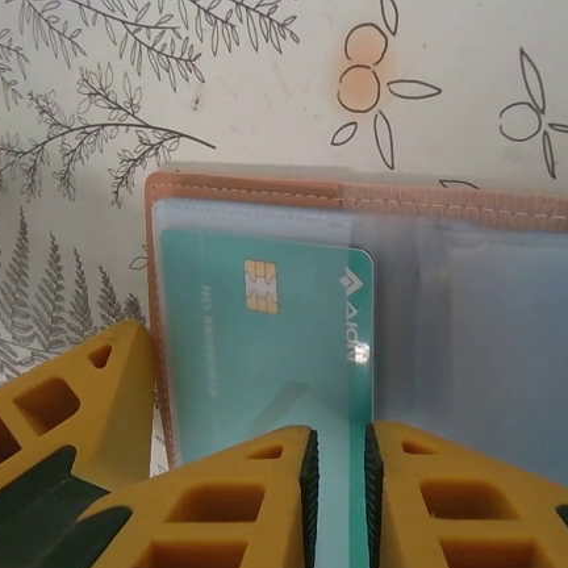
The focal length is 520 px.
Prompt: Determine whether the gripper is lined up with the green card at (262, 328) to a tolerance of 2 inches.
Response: Yes

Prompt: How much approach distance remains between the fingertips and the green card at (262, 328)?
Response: 1.0 inches

